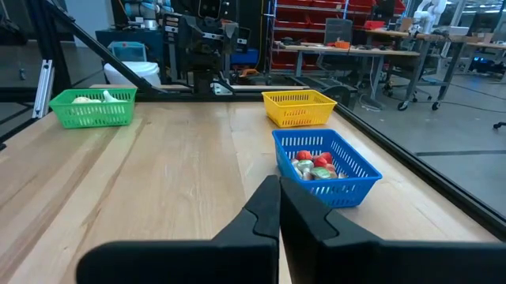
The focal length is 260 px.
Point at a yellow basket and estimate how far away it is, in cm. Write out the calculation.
Position in the image: (301, 107)
Opposite edges: (265, 110), (333, 106)
Size in the image = sqrt((333 - 265)**2 + (110 - 106)**2) = 68 px
Actual size ~ 15.8 cm
Depth = focal length * actual size / size in the image = 260 * 15.8 / 68 = 60.4 cm
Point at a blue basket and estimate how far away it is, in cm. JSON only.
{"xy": [341, 192], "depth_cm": 32.5}
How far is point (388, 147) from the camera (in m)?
0.509
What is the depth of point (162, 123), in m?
0.578
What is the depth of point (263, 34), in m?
4.166
